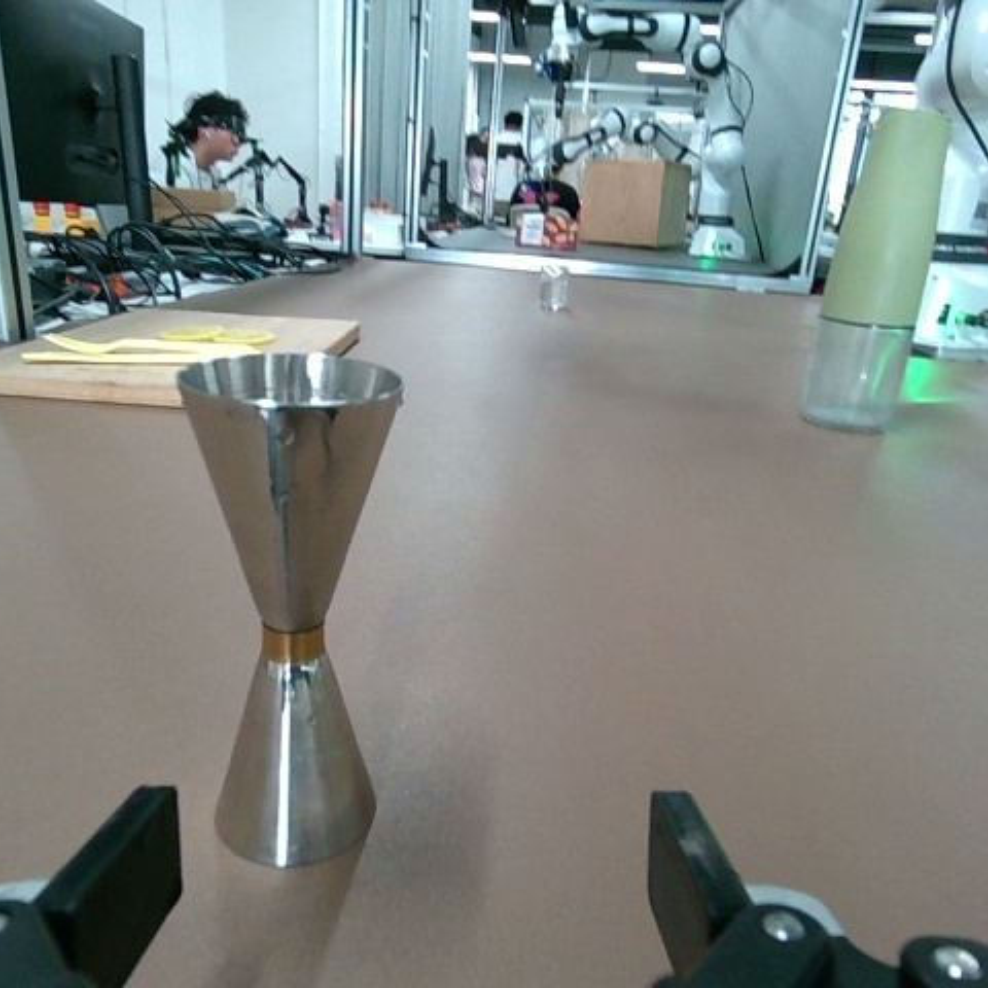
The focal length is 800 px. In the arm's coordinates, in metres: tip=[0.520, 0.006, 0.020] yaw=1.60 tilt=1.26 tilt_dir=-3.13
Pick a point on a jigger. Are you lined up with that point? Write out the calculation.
Jigger: at (289, 427)
Where the gripper would land if it went straight down: (415, 922)
Gap right in the picture ≈ -0.026 m
Gap up in the picture ≈ 0.012 m
Picture right, in the arm's axes = (cos(yaw), sin(yaw)) = (cos(1.60), sin(1.60)) = (-0.029, 1.000)
Picture up, in the arm's axes = (-sin(yaw), cos(yaw)) = (-1.000, -0.029)
Move = gap right × picture right + gap up × picture up = -0.026 × (-0.029, 1.000) + 0.012 × (-1.000, -0.029) = (-0.011, -0.026) m
Target = tip + move = (0.520, 0.006) + (-0.011, -0.026) = (0.509, -0.020) m
Length of the move = √((-0.011)² + (-0.026)²) = 0.028 m
Lined up (within 0.02 m)? 0.028 ≥ 0.02, so no
